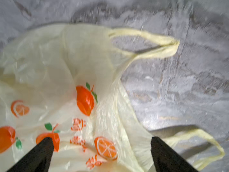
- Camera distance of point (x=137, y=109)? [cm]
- From the lens, point (x=137, y=109) is about 23.1 centimetres away.
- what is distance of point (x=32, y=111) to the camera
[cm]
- Point (x=32, y=111) sits 18.5 centimetres from the camera.
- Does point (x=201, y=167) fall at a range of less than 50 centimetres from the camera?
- yes
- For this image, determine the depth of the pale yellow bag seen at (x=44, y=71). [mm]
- The depth of the pale yellow bag seen at (x=44, y=71) is 184 millimetres.
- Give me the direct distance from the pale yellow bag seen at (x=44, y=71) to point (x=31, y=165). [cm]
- Measured point to point, the pale yellow bag seen at (x=44, y=71) and point (x=31, y=165) are 15.7 centimetres apart.
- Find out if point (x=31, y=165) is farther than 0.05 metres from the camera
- yes
